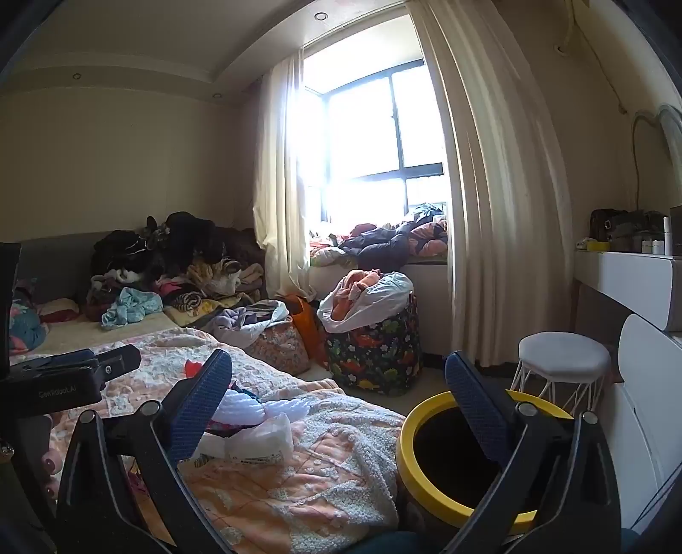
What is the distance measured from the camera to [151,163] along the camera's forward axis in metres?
1.910

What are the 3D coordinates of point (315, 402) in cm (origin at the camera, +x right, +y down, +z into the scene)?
(-4.1, 21.0, 41.5)

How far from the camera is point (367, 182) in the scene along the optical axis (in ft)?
7.942

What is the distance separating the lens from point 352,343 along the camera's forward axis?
124.7 cm

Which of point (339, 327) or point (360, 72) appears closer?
point (339, 327)

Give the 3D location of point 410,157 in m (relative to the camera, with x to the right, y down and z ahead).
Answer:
(0.647, -1.115, 2.123)

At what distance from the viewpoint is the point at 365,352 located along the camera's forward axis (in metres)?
1.218

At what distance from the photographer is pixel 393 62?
195.3cm

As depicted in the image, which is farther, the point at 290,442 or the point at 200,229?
the point at 200,229

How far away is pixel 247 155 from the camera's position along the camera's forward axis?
7.804 feet

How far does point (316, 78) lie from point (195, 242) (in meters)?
2.234

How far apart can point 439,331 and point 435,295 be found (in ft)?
0.690

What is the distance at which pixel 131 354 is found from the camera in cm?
13.9

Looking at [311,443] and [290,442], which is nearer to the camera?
[290,442]

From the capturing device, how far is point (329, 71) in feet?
7.072

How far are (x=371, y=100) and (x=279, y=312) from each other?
2303mm

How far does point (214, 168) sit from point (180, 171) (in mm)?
403
